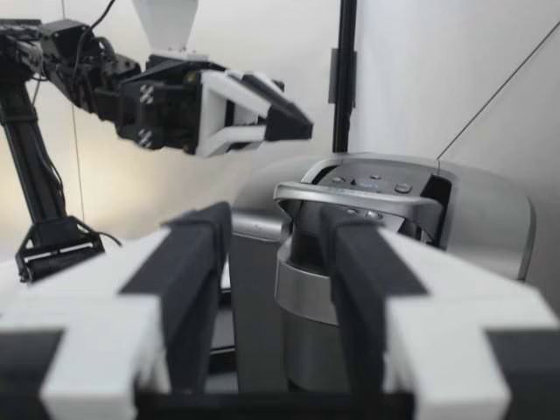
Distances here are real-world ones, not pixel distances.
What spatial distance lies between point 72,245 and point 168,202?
1.285ft

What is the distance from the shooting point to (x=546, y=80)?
521 millimetres

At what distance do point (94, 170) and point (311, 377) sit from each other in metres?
0.777

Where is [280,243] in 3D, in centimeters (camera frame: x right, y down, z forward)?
(0.3, 2.0, 44.2)

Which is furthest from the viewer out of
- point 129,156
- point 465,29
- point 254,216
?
point 129,156

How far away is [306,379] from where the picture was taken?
0.395m

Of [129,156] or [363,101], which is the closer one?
[363,101]

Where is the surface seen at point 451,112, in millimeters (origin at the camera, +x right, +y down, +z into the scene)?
(212, -129, 679)

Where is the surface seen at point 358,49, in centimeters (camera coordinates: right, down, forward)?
(12.9, -26.9, 88.9)

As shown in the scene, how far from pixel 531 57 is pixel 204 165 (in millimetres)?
630

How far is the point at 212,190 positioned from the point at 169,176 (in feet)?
0.277

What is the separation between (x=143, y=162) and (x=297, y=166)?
589 millimetres

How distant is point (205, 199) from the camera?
105.9 centimetres

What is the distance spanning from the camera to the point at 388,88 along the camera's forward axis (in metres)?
0.815

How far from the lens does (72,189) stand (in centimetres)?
105.4

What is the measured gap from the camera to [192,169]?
3.410ft

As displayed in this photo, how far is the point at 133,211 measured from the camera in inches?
42.55

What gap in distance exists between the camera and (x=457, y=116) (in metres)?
0.668

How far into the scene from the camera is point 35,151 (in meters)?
0.639

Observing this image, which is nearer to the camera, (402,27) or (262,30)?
(402,27)

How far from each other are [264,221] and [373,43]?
0.491 m

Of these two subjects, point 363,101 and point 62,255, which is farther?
point 363,101

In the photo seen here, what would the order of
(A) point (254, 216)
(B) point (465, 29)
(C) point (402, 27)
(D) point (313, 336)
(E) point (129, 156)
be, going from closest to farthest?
(D) point (313, 336)
(A) point (254, 216)
(B) point (465, 29)
(C) point (402, 27)
(E) point (129, 156)
